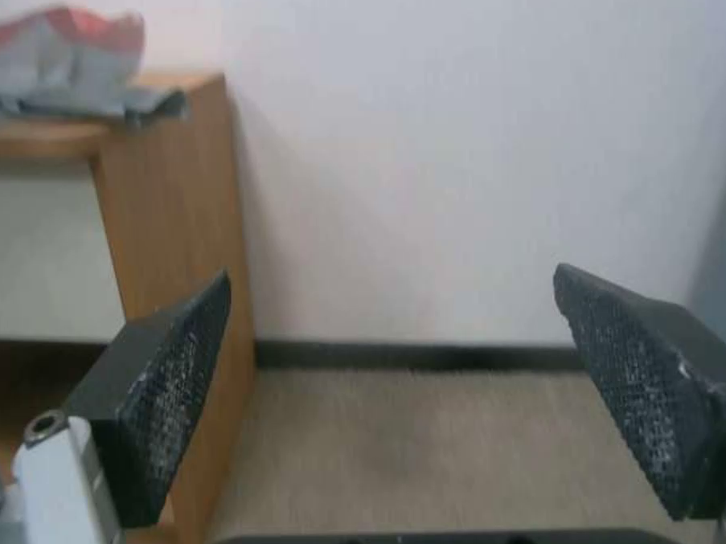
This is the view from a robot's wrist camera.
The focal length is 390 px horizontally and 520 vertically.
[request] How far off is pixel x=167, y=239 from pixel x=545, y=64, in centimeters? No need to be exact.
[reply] About 56 cm.
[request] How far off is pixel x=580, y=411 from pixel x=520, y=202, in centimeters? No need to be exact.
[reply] About 35 cm.
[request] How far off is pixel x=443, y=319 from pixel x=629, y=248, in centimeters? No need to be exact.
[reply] About 35 cm.
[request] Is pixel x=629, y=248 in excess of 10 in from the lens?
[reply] Yes.
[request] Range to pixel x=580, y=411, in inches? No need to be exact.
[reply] About 30 in.
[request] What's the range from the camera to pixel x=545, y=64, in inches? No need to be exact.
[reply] About 23 in.
